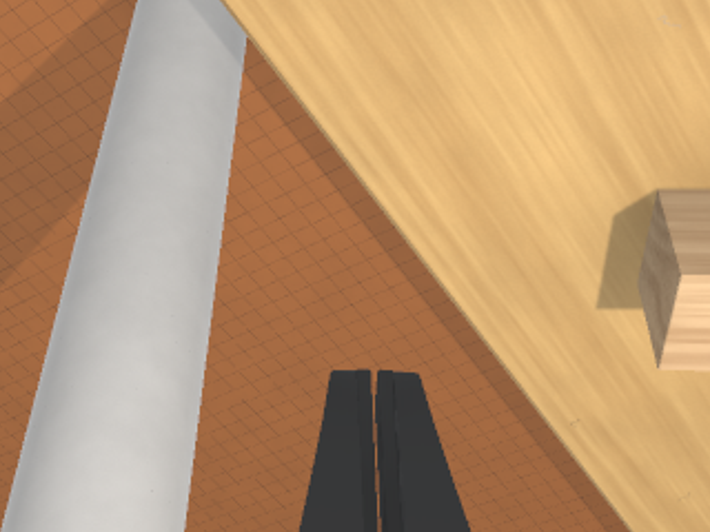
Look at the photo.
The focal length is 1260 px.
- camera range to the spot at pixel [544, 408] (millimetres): 447
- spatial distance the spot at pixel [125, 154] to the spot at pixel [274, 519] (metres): 0.813
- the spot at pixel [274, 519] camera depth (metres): 1.506
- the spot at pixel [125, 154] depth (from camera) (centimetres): 78.7
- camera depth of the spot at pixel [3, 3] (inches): 40.7
